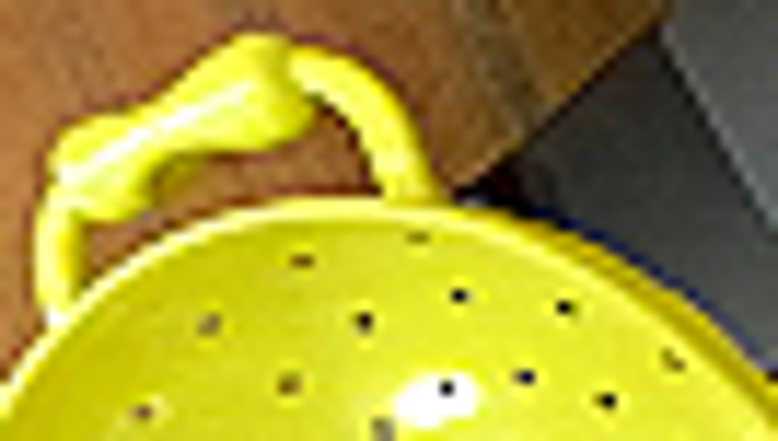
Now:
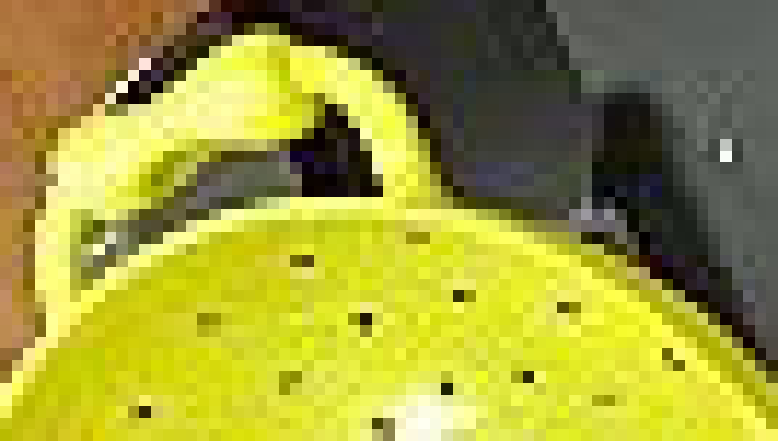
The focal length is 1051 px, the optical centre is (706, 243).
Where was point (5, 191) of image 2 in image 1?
hidden
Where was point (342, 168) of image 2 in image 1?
hidden
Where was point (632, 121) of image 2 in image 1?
out of view
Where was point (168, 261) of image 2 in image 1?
on the gripper
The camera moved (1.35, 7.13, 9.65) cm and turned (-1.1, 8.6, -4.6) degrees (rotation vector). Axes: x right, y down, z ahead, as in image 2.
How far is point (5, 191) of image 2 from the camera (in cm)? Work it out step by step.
Same point in image 1: hidden, so can't triangulate
Depth by eye ≈ 112.4 cm
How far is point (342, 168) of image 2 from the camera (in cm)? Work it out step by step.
Same point in image 1: hidden, so can't triangulate
Depth by eye ≈ 62.2 cm
